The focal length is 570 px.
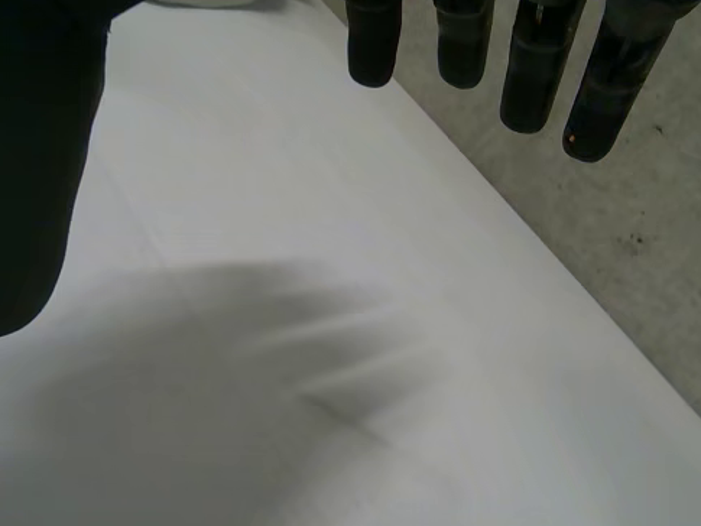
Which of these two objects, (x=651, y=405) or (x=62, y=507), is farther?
(x=651, y=405)

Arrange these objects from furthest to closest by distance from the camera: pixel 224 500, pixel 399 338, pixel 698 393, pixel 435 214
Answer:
pixel 698 393, pixel 435 214, pixel 399 338, pixel 224 500

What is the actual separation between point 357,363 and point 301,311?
33 millimetres

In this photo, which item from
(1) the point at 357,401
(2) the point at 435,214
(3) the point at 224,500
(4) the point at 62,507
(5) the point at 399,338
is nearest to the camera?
(4) the point at 62,507

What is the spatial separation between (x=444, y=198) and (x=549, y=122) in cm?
24.1

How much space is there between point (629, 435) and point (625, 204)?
12.16 inches

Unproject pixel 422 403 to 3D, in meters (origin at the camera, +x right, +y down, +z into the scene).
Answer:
(0.032, 0.063, 0.254)

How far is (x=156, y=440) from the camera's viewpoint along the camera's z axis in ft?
0.511

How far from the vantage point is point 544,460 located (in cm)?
28.9

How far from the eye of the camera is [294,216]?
298mm

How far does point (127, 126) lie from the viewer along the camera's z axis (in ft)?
0.843

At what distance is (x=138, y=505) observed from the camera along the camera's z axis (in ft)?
0.457

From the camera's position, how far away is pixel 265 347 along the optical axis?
21.2 centimetres

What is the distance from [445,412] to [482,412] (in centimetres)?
3.0

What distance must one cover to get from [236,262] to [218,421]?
3.18 inches

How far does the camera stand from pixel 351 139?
44.7 cm

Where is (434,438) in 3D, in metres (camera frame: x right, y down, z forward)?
(0.036, 0.075, 0.240)

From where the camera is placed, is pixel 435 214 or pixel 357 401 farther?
pixel 435 214

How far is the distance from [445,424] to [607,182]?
1.554 feet

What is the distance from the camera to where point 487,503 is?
232mm

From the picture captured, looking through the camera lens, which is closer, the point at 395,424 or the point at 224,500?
the point at 224,500

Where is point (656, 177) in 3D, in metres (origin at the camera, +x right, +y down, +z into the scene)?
(0.324, -0.091, 0.602)

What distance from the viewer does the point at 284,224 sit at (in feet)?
0.937
